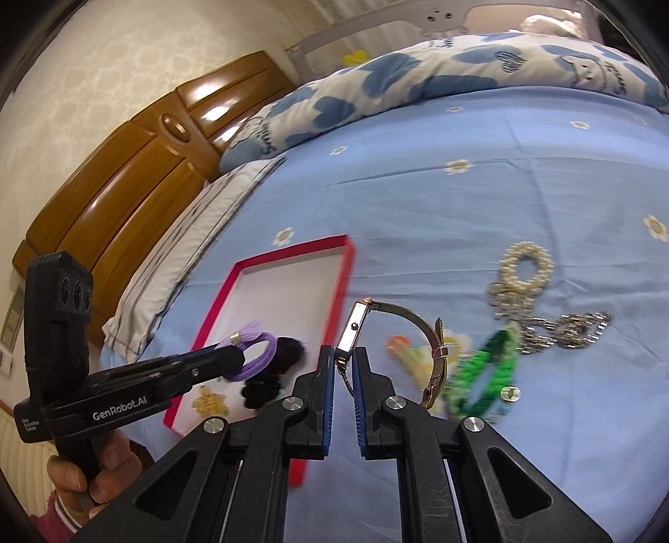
The range from the camera to pixel (204, 289) is 0.467 m.
The range from the camera to pixel (486, 313) is 0.201 m.
The range from the camera to pixel (371, 189) is 0.407 m.
